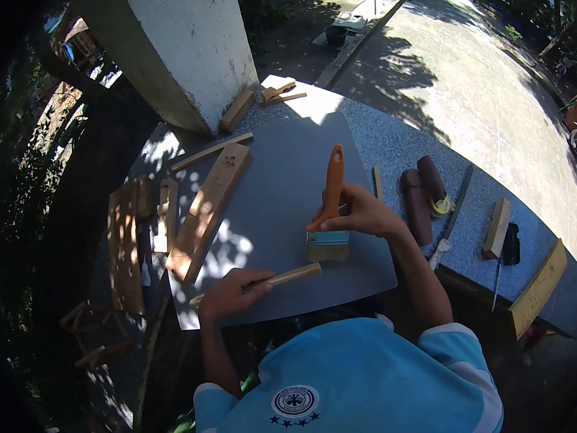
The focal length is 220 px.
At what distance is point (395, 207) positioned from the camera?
1.404 ft

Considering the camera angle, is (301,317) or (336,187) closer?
(336,187)

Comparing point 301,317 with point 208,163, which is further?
point 208,163

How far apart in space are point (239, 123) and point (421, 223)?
0.474m

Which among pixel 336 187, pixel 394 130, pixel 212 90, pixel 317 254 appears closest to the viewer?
pixel 336 187

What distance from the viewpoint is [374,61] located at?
166.6 cm

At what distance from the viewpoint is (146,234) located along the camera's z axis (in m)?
0.480

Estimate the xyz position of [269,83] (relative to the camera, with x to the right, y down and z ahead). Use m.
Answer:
(-0.062, -0.367, 0.534)

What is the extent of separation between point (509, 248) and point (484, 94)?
2541 millimetres

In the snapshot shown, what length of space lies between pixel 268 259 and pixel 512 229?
2.097 ft

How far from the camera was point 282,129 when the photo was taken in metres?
0.488

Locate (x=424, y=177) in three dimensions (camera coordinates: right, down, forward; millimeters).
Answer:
(275, -82, 389)

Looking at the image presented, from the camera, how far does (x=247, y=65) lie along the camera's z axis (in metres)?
0.454

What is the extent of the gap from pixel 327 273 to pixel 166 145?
538 millimetres

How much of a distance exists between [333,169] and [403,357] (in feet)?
0.852

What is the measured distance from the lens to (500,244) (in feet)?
1.106

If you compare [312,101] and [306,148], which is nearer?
[306,148]

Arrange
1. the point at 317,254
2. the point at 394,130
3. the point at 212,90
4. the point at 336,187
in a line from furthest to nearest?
the point at 394,130
the point at 212,90
the point at 317,254
the point at 336,187

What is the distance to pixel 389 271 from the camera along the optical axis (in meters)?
0.375

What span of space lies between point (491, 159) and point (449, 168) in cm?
176.5

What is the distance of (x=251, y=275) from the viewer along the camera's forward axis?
0.321 m

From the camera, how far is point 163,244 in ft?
1.337

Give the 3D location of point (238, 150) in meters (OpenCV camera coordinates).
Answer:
(-0.105, -0.134, 0.434)
